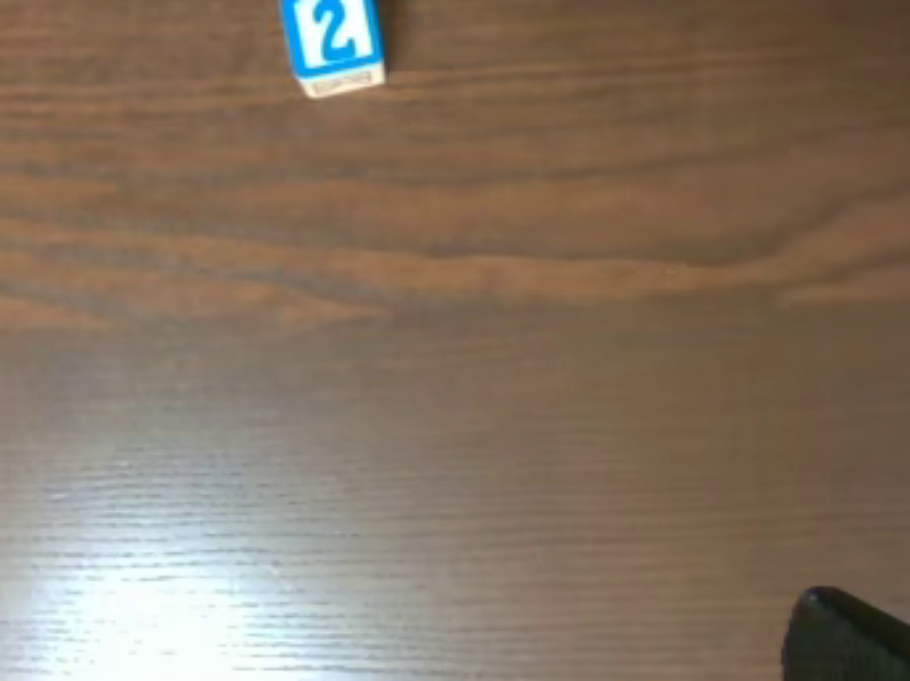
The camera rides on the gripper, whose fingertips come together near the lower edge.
aim check on the block @ (330, 19), tolerance 3cm
No.
